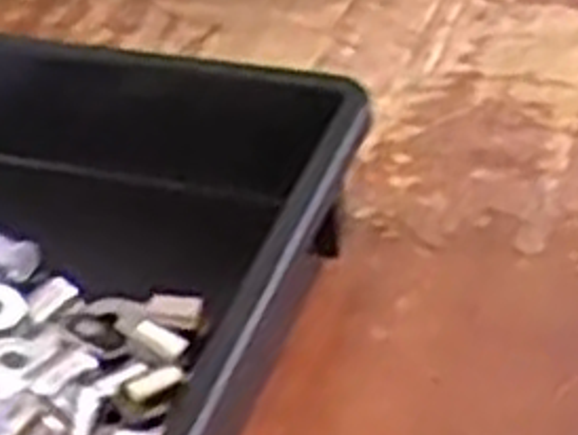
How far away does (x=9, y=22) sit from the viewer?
721 millimetres

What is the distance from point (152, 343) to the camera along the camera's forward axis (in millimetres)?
480

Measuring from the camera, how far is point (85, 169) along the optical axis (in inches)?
23.25

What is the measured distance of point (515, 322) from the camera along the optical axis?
495 millimetres

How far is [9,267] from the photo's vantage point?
0.540 meters

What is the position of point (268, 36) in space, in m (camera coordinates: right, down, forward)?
(-0.010, -0.093, 0.682)

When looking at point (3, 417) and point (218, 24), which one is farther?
point (218, 24)

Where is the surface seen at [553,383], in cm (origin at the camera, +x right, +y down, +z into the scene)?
(9.5, 5.9, 47.4)

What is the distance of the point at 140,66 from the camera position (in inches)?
21.69

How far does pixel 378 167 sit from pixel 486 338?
4.55 inches

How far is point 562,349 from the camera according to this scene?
484mm

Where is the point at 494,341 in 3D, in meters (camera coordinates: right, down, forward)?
(0.076, 0.046, 0.489)

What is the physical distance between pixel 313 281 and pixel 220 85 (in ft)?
0.288

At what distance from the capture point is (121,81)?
56.1 centimetres

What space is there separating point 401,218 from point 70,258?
16.0 centimetres

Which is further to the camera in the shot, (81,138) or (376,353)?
(81,138)

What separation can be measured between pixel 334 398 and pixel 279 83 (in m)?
0.125

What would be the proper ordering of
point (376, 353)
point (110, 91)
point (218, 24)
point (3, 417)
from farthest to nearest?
point (218, 24) > point (110, 91) > point (376, 353) > point (3, 417)

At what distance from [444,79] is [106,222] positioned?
0.171m

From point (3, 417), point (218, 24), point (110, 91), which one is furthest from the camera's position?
point (218, 24)

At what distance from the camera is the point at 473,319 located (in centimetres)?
49.8

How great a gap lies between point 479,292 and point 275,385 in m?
0.088
